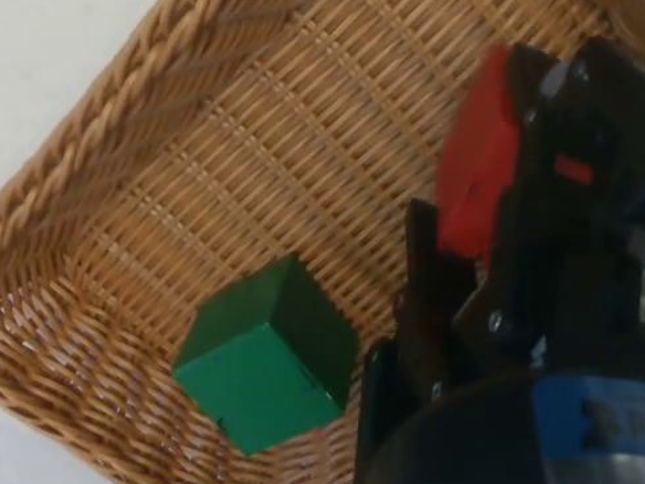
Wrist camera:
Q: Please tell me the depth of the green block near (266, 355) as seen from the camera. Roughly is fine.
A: 299 mm.
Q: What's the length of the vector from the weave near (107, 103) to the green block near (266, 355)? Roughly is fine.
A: 104 mm.
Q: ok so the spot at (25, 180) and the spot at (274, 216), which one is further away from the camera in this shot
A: The spot at (274, 216).
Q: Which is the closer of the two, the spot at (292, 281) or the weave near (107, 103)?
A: The weave near (107, 103).
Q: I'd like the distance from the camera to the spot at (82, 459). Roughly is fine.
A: 349 mm.
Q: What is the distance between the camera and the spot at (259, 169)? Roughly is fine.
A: 321 mm.
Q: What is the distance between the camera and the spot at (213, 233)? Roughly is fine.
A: 341 mm.
